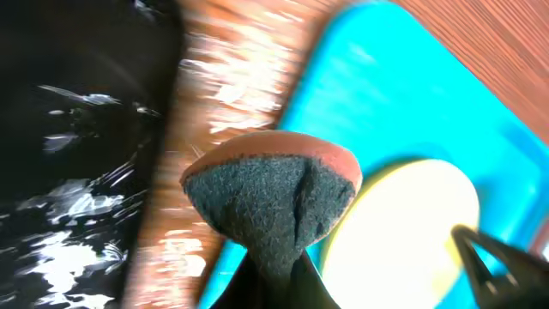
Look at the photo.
How far is the sponge at <274, 193> from where the picture was taken? A rough figure will do.
=> 7 cm
What's the as-the-crow-flies distance from the spot at pixel <41, 126> to the sponge at <274, 193>? A rough figure will do.
=> 15 cm
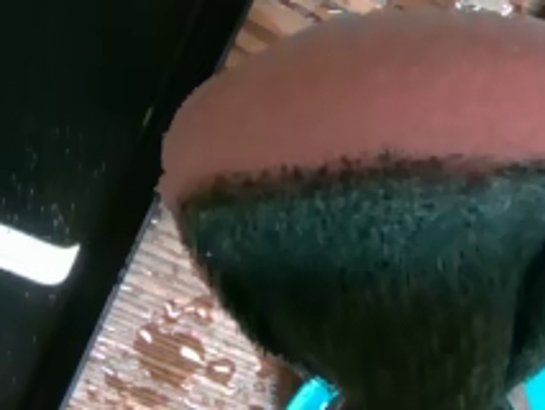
How far is the spot at pixel <11, 85> from where the picture was taken? A rough figure will do.
=> 21 cm
What's the as-the-crow-flies distance from the spot at pixel <75, 357> to the spot at pixel <121, 298>? A rough figure will do.
=> 2 cm
